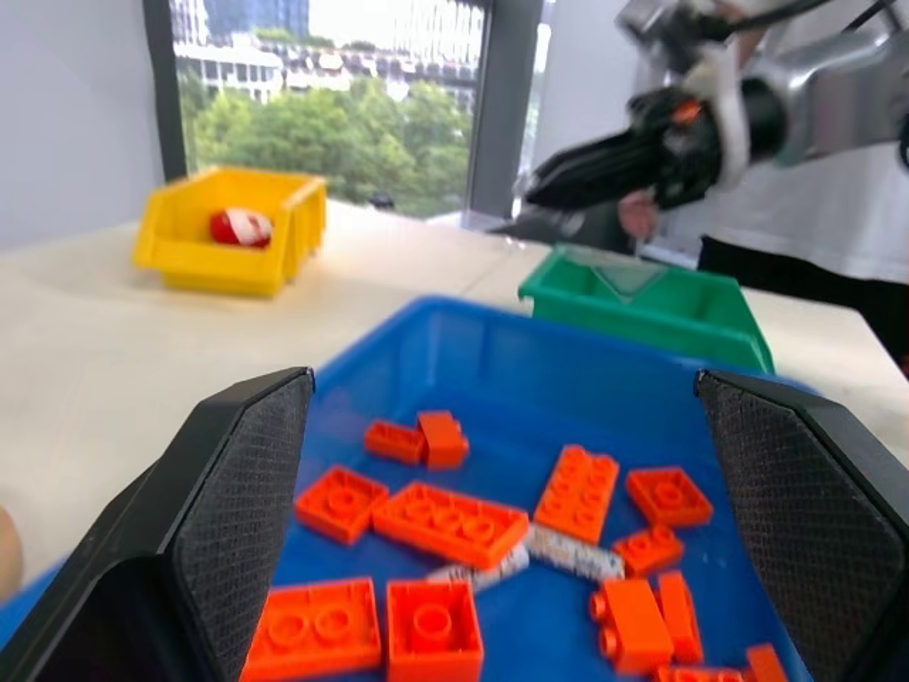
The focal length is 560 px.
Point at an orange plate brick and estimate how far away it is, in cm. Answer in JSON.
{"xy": [465, 529], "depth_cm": 23.1}
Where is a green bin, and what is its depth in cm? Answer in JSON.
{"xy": [712, 299], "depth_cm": 44.2}
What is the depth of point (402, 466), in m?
0.289
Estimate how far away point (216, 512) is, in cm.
6.4
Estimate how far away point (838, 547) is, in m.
0.064
